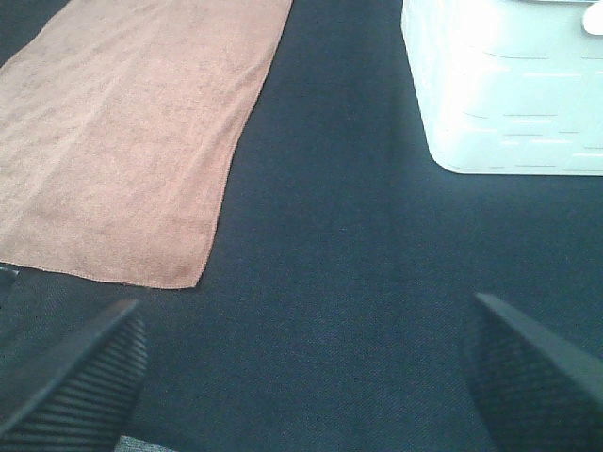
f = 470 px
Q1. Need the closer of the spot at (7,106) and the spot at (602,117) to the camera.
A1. The spot at (602,117).

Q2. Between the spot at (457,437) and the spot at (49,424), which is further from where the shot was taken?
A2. The spot at (457,437).

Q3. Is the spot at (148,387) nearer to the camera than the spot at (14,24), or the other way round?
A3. The spot at (148,387).

